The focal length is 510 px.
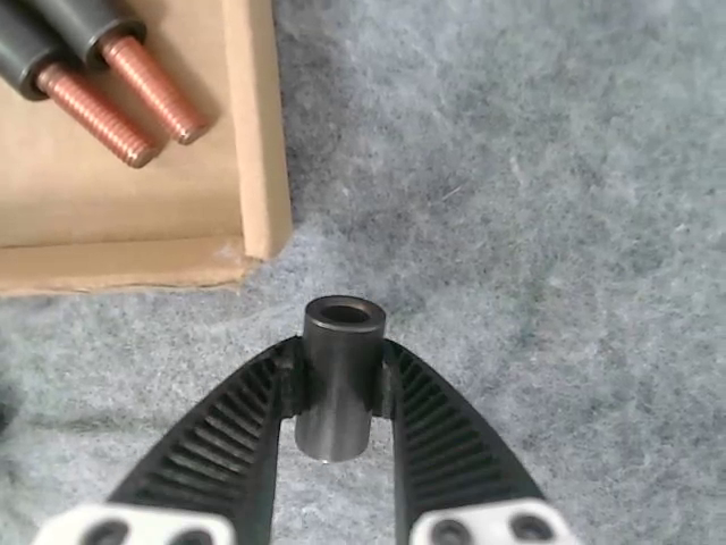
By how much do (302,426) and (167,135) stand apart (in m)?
0.088

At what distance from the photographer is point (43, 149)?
0.479 feet

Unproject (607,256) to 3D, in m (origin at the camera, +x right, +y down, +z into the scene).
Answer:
(0.065, -0.005, 0.145)

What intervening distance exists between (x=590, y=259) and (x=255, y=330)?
0.327ft

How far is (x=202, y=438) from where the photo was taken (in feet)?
0.302

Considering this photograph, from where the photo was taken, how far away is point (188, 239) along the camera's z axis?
0.147 m

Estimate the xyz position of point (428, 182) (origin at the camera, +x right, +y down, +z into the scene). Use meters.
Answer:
(0.015, -0.026, 0.144)

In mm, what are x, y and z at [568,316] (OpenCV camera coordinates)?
(56, 12, 148)

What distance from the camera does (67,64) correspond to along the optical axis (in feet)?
0.442

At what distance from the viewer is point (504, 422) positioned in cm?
15.5

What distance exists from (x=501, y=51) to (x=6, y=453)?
0.193m

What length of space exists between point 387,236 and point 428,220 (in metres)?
0.013

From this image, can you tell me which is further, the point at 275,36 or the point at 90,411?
the point at 90,411

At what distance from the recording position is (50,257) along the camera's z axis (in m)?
0.134

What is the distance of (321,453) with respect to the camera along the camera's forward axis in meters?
0.124

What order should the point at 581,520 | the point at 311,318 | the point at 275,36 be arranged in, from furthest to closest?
the point at 581,520 > the point at 275,36 > the point at 311,318

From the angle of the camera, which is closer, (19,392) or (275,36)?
(275,36)

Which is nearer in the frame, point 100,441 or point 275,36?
point 275,36

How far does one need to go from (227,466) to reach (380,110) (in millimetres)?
98

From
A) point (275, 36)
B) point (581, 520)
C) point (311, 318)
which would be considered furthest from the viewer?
point (581, 520)

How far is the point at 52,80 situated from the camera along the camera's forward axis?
0.433 ft

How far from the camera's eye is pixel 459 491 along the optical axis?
82 millimetres
